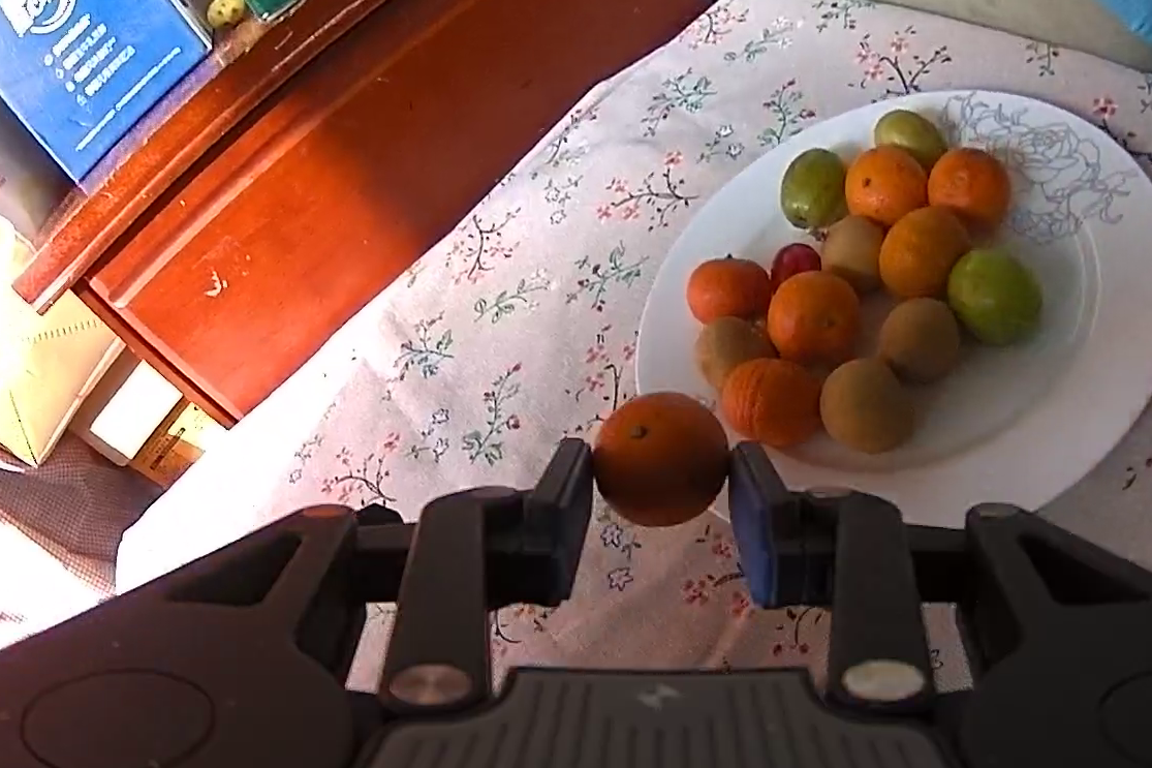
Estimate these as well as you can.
From the viewpoint of someone looking out from the camera, is the white plate @ (x=1019, y=424) on their right or left? right
Which border of the image, right or left, is farther from the white plate @ (x=1019, y=424)? left
